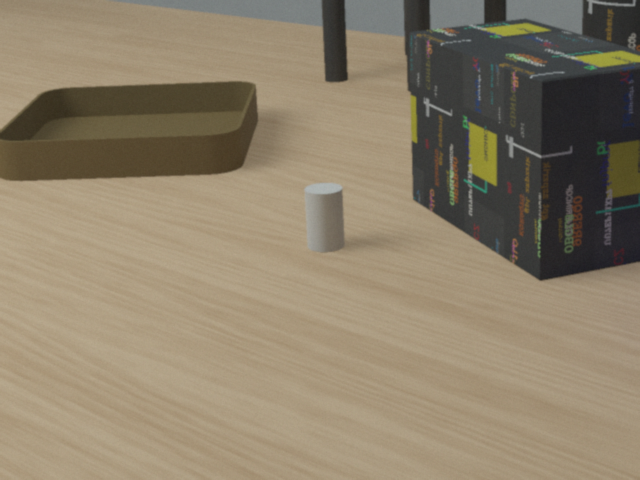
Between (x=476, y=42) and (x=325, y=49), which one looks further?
(x=325, y=49)

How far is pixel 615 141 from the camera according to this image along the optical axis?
525mm

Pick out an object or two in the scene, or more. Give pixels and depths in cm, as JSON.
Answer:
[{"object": "cap", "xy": [324, 217], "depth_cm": 57.2}]

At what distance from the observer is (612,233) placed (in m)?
0.538

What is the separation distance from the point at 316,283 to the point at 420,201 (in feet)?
0.367

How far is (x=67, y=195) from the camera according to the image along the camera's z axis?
0.680 m

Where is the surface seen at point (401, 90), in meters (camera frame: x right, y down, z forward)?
(0.056, -0.102, 0.877)

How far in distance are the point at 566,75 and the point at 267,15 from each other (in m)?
2.779

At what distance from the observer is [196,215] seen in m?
0.638

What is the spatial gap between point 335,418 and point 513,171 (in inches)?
6.37

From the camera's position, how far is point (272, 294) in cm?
53.3

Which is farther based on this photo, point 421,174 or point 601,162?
point 421,174

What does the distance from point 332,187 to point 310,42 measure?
501 millimetres

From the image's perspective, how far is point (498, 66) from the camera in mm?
536

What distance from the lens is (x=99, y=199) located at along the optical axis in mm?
671

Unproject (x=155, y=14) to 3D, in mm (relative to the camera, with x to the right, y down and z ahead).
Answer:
(-158, -216, 1231)

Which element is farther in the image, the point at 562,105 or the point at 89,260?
the point at 89,260

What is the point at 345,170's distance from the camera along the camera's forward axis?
70.0 cm
